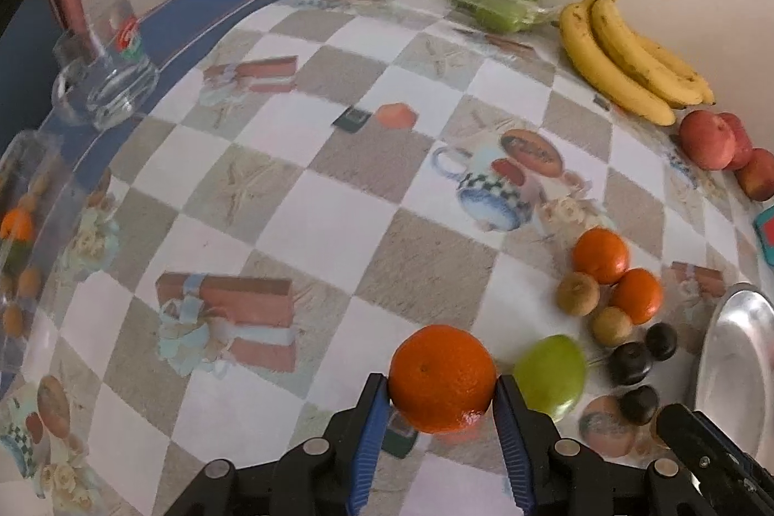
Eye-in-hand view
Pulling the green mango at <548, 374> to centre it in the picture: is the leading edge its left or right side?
left
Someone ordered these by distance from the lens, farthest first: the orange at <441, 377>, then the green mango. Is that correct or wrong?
wrong
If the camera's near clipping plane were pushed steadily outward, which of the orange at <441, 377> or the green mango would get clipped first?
the orange
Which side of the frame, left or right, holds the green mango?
right
